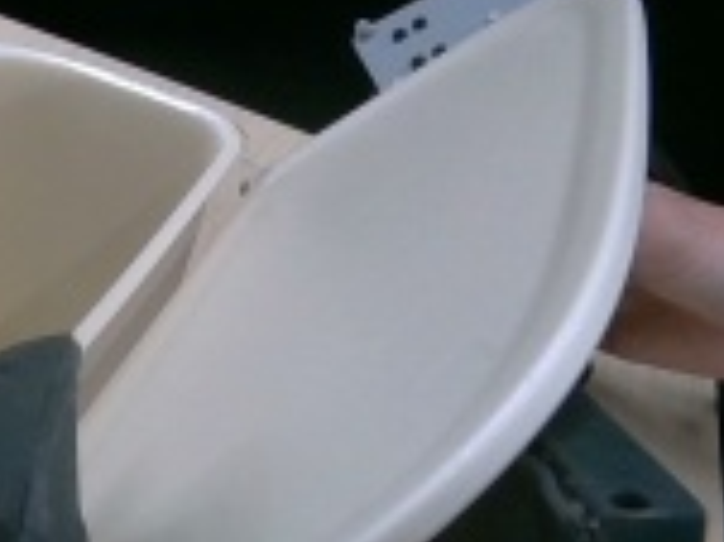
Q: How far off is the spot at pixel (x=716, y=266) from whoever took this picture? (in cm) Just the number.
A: 35.8
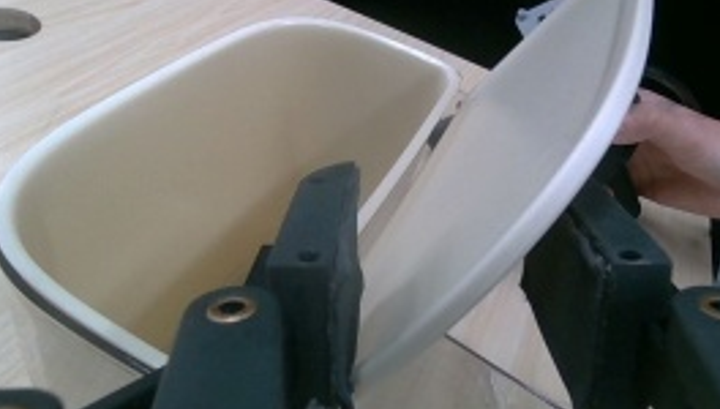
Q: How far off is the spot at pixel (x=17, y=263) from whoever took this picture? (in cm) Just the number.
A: 11.8
